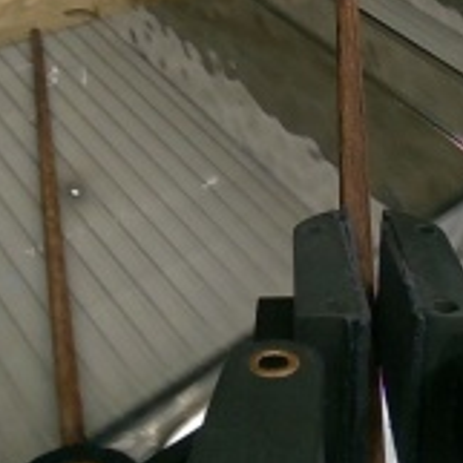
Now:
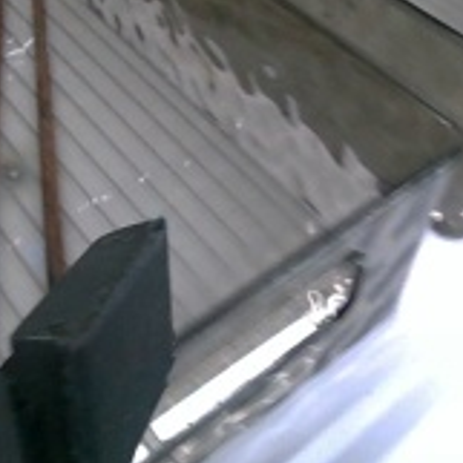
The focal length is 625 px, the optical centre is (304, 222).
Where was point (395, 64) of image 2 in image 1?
[421, 110]
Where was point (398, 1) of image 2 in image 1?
[428, 57]
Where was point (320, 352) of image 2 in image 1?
hidden
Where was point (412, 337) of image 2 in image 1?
hidden
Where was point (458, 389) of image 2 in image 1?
out of view
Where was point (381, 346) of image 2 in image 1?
hidden
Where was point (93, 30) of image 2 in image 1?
[138, 69]
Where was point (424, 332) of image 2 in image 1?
hidden
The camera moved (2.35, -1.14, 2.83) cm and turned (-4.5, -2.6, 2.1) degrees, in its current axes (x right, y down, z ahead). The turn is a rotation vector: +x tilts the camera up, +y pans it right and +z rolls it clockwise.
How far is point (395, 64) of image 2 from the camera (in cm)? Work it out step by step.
Same point in image 1: (421, 110)
Lens distortion: small
Corrected for the turn = (421, 110) rotated by (4.5, 2.6, -2.1) degrees = (448, 52)
Shift in x = 448 - 395 = 53 px
Pixels from centre = 448 - 304 = 144 px
Depth = (focal length * move right - pixels from centre * move ahead) / shift = (625 * 2.35 - 144 * 2.83) / 53 = (1468.75 - 407.52) / 53 = 1061.23 / 53 = 20.0 cm
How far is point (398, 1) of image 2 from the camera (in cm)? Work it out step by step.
Same point in image 1: (428, 57)
Lens distortion: small
Corrected for the turn = (428, 57) rotated by (4.5, 2.6, -2.1) degrees = (454, -4)
Shift in x = 454 - 398 = 56 px
Pixels from centre = 454 - 304 = 150 px
Depth = (focal length * move right - pixels from centre * move ahead) / shift = (625 * 2.35 - 150 * 2.83) / 56 = (1468.75 - 424.5) / 56 = 1044.25 / 56 = 18.6 cm
